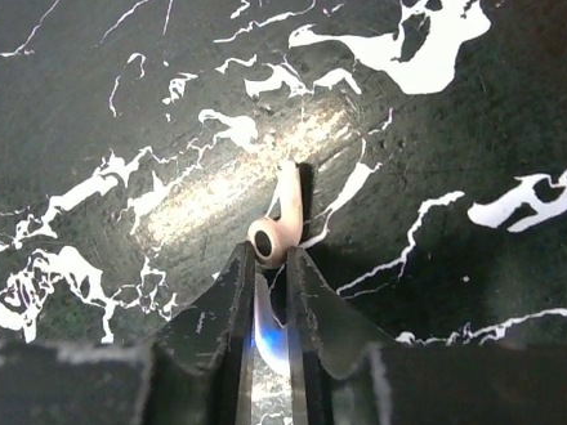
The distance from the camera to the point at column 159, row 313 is 6.7 inches.
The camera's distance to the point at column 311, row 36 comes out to 5.9 inches.
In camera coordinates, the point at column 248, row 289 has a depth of 4.9 inches.
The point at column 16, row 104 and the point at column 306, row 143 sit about 4.3 inches from each other.
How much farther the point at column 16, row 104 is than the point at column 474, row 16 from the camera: 1.7 inches.
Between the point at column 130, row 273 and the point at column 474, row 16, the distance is 5.3 inches.
